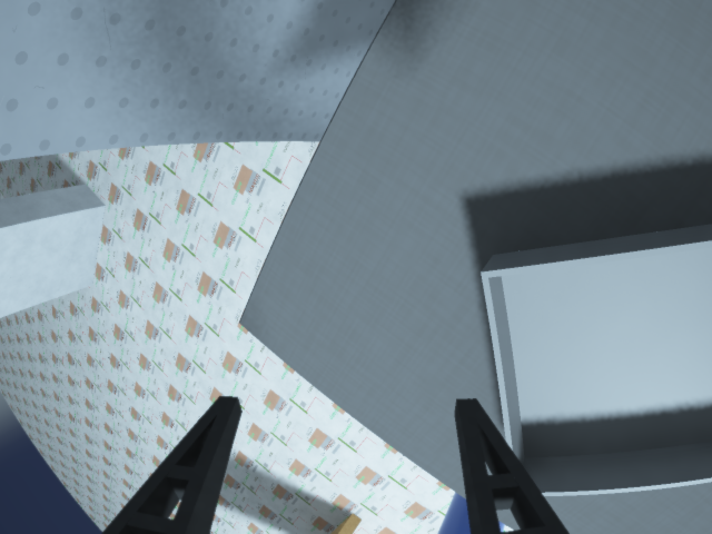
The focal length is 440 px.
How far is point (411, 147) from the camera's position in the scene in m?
0.221

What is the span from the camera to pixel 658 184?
0.169 meters

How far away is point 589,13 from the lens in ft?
0.535

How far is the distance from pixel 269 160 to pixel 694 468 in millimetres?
1274

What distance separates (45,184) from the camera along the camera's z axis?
6.570 feet

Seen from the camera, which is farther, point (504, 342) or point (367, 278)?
point (367, 278)

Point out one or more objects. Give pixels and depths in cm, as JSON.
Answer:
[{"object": "tray", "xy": [663, 353], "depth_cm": 18.2}]

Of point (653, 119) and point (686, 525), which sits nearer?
point (653, 119)

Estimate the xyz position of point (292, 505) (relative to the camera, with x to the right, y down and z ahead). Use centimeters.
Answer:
(-28.5, 101.3, 166.6)

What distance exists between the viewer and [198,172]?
142.5 centimetres

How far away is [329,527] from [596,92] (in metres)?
1.862

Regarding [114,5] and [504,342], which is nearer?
[504,342]

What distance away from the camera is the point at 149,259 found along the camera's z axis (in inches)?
65.39

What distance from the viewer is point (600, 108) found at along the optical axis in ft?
0.570

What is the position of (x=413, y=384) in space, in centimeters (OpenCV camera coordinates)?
(3.4, 7.1, 25.5)

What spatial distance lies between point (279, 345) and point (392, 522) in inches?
57.77

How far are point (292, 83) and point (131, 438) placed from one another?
7.645 feet

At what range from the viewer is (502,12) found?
0.596ft
